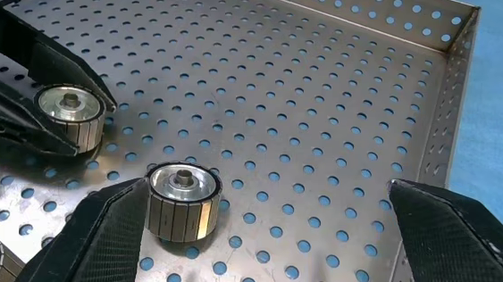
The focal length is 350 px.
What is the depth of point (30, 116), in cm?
15.8
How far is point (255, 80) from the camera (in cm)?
24.2
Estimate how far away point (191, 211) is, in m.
0.146
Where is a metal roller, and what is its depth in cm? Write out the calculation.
Pixel: (184, 188)
Endpoints: (184, 162), (184, 241)
Apparent size = 241 − 162 = 79 px
True size ≈ 3.5 cm
Distance from the camera = focal length × true size / apparent size = 350 × 3.5 / 79 = 15.5 cm
